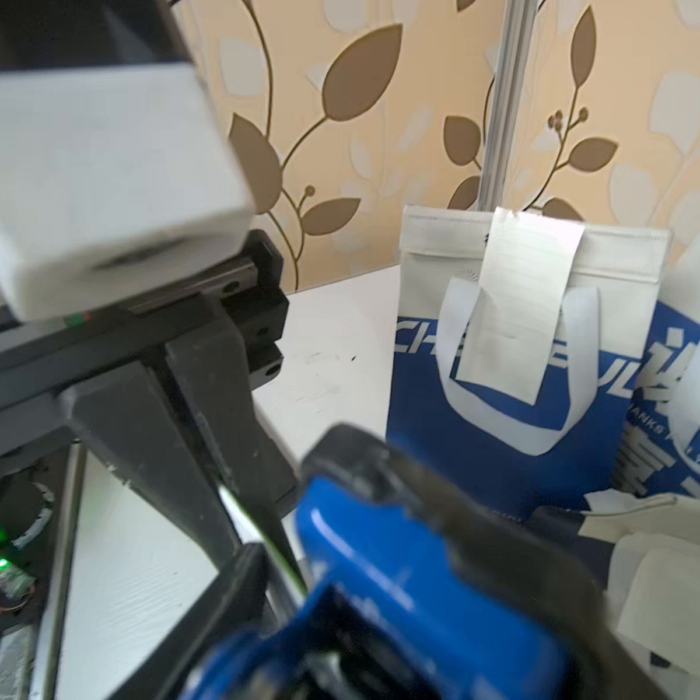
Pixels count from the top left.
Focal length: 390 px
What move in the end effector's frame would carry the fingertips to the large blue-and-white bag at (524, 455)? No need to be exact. right by 13 cm, then down by 15 cm, then forward by 21 cm
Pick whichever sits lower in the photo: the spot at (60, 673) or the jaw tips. the spot at (60, 673)
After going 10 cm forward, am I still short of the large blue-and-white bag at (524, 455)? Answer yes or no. yes
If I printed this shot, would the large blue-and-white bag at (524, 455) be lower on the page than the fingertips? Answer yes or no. no
